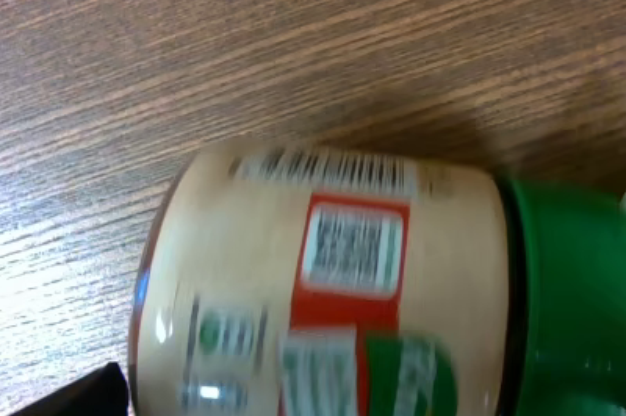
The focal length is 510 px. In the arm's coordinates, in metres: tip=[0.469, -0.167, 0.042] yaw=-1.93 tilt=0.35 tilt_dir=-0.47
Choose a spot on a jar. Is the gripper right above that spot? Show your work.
Jar: pixel (395, 330)
Going straight down, the gripper lands at: (369, 395)
Gap right in the picture ≈ 0.003 m
Gap up in the picture ≈ 0.018 m
Picture right, in the arm's axes = (cos(yaw), sin(yaw)) = (cos(-1.93), sin(-1.93)) = (-0.352, -0.936)
Picture up, in the arm's axes = (-sin(yaw), cos(yaw)) = (0.936, -0.352)
Move = gap right × picture right + gap up × picture up = 0.003 × (-0.352, -0.936) + 0.018 × (0.936, -0.352) = (0.016, -0.009) m
Goal = tip + move = (0.469, -0.167) + (0.016, -0.009) = (0.485, -0.176) m
Distance to move = √(0.016² + (-0.009)²) = 0.018 m
Lined up (within 0.02 m)? 0.018 < 0.02, so yes
